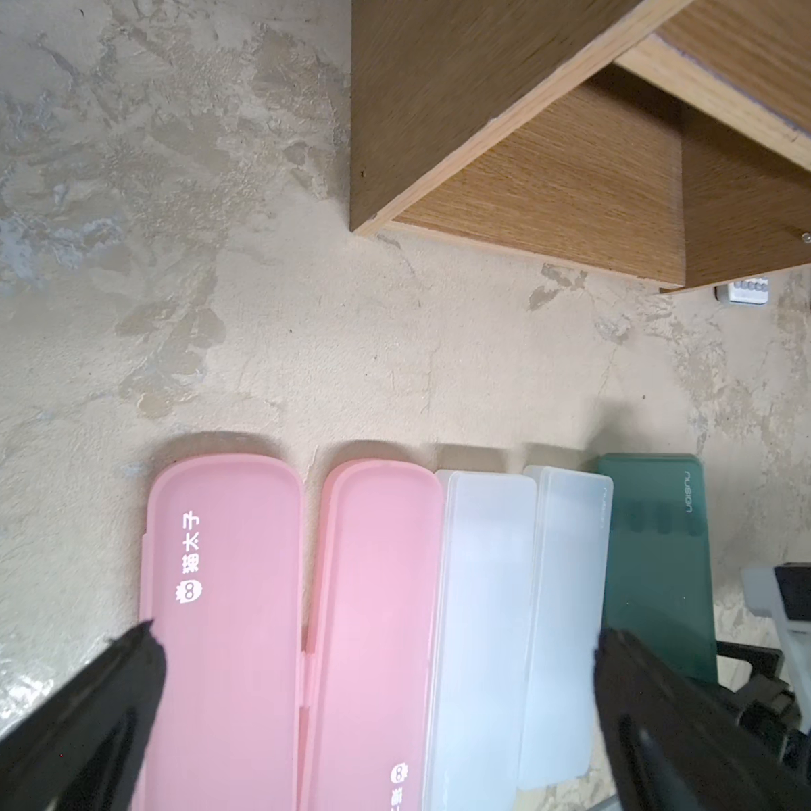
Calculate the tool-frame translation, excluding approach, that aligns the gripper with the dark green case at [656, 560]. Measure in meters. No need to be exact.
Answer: Go 0.21 m right and 0.17 m down.
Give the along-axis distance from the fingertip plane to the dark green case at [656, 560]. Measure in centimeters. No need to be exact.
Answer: 19 cm.
